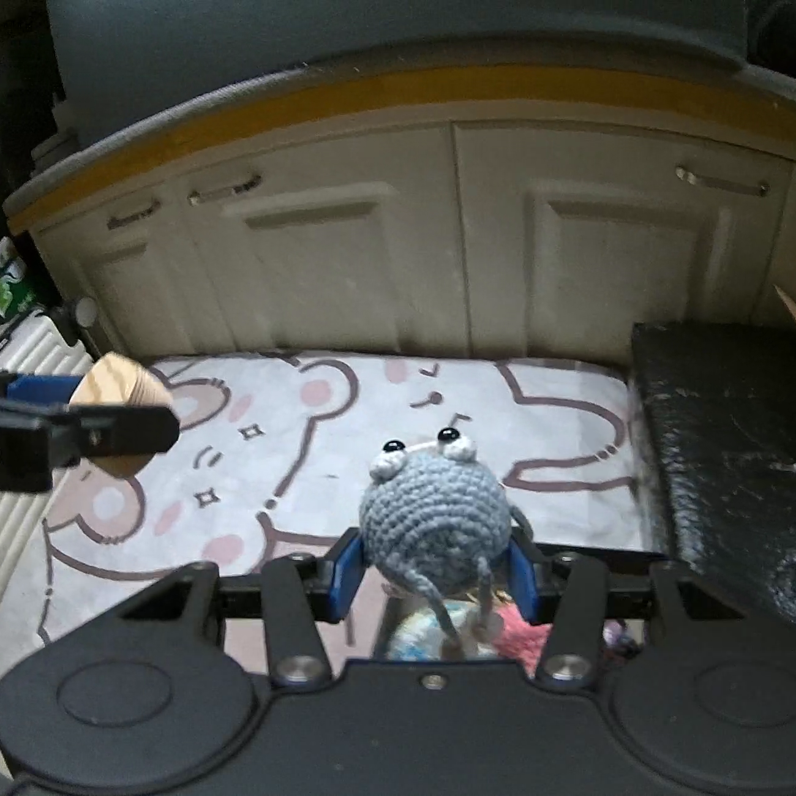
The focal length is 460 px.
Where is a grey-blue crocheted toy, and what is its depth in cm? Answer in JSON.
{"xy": [433, 509], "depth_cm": 11.5}
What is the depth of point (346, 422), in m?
0.507
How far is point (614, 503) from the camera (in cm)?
40.2
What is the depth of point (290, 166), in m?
0.413
